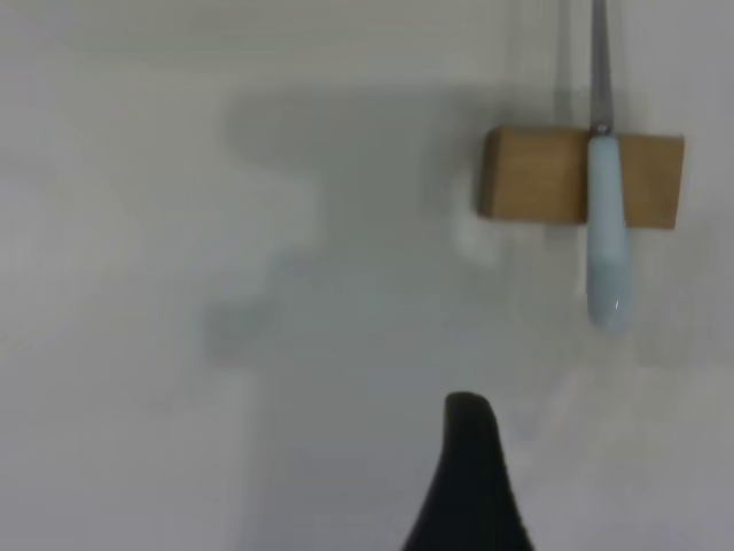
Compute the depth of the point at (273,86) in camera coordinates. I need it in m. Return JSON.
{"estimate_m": 0.272}
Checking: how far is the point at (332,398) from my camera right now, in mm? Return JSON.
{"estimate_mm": 283}
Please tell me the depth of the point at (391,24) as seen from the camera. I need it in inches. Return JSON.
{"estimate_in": 10.6}
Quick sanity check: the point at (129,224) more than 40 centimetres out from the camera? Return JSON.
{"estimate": false}
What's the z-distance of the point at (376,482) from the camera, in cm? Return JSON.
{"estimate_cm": 28.7}
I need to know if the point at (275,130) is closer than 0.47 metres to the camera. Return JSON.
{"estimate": true}
